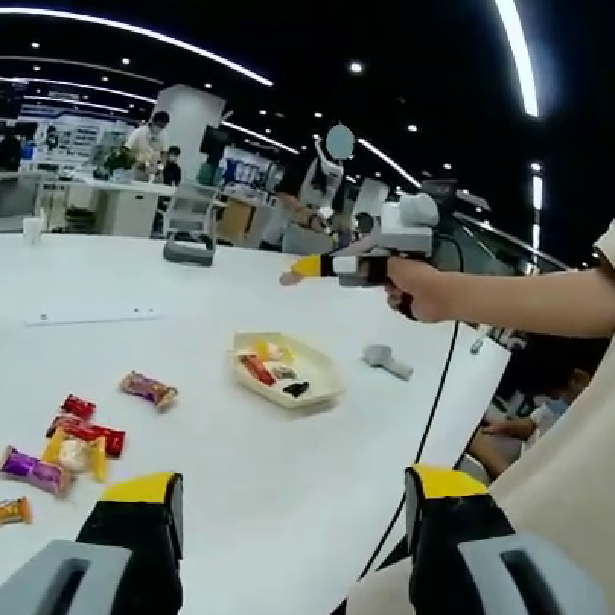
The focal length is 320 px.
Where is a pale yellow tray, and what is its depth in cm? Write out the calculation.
Location: (309, 356)
Endpoints: (232, 343), (336, 398)
Size in pixels = √((336 - 232)² + (398 - 343)²) = 118 px
True size ≈ 21.3 cm
Depth = focal length · true size / size in pixels = 320 · 21.3 / 118 = 57.8 cm
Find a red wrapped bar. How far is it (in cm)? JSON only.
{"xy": [261, 372], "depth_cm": 53.5}
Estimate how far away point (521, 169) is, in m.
3.437
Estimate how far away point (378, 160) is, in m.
5.220
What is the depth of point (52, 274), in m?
0.605
